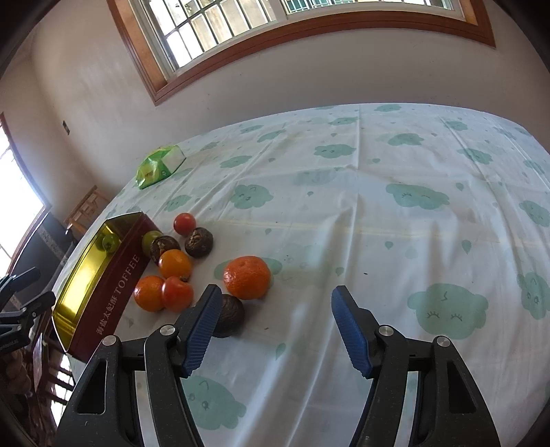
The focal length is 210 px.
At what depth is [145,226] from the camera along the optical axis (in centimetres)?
25.6

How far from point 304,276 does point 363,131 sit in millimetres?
286

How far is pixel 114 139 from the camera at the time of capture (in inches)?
47.21

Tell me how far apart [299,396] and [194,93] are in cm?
106.5

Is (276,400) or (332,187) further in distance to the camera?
(332,187)

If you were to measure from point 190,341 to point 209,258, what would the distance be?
0.516 ft

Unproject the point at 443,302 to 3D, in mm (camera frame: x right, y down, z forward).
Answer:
(121, 50, 111)

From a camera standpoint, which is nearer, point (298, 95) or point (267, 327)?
point (267, 327)

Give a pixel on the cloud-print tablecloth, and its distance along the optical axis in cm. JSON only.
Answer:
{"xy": [395, 165], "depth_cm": 22.6}

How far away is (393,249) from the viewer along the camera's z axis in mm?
156

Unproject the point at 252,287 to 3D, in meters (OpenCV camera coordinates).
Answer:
(-0.017, 0.040, 0.153)

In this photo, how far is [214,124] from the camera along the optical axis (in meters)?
0.869

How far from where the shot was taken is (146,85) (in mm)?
758

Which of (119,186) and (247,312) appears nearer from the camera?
(247,312)

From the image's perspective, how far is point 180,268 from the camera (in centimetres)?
19.5

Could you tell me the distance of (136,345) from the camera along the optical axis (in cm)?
6.6

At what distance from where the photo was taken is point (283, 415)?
99 millimetres

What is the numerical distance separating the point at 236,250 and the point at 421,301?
0.581 ft
